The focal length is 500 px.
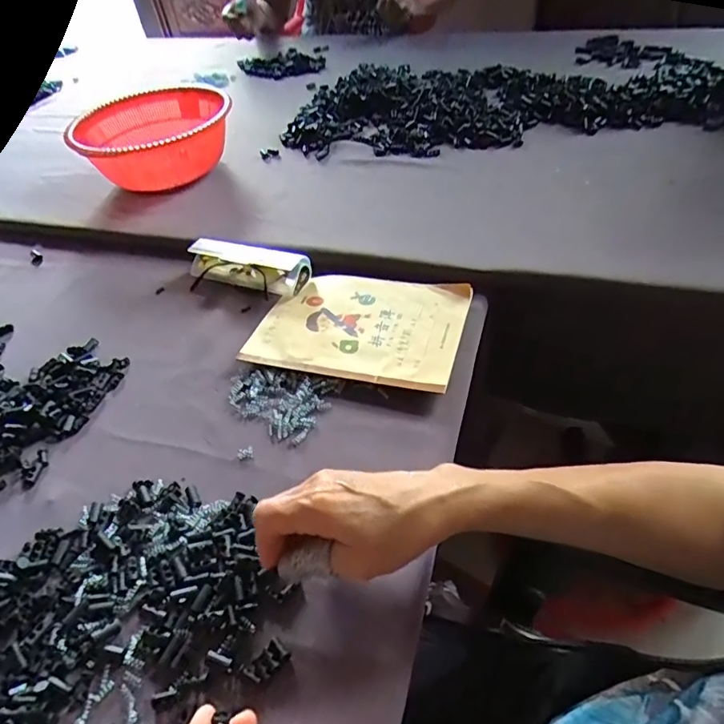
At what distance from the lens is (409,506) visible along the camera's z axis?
0.29m

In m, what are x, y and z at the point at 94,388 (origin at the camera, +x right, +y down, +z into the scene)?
(-0.268, 0.026, 0.503)

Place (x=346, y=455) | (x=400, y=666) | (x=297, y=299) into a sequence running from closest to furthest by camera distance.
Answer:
(x=400, y=666), (x=346, y=455), (x=297, y=299)

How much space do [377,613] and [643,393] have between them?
0.49m

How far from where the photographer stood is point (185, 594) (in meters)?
0.35

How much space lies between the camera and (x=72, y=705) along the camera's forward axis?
31.4 cm

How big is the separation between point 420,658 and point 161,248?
0.56 m

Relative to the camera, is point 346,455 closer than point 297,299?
Yes

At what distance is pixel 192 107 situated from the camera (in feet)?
2.74

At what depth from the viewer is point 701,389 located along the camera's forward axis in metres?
0.62

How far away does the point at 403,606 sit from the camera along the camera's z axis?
32.7cm

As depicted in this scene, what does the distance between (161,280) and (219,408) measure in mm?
245

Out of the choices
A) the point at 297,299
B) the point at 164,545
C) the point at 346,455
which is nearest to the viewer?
the point at 164,545

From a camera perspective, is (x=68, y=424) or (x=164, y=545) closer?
(x=164, y=545)

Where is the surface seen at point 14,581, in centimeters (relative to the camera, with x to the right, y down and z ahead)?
(-25.6, 16.1, 36.9)

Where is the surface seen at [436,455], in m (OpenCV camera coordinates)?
(0.061, 0.077, 0.415)

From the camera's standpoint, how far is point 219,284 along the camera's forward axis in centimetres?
60.8

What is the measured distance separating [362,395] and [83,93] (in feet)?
4.28

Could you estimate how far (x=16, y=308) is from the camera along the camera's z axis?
62.5 centimetres

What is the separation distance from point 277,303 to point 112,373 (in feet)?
0.61

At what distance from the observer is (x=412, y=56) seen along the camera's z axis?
1.38 meters

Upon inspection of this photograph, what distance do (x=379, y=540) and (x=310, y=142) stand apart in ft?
2.30

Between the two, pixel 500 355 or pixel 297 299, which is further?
pixel 500 355
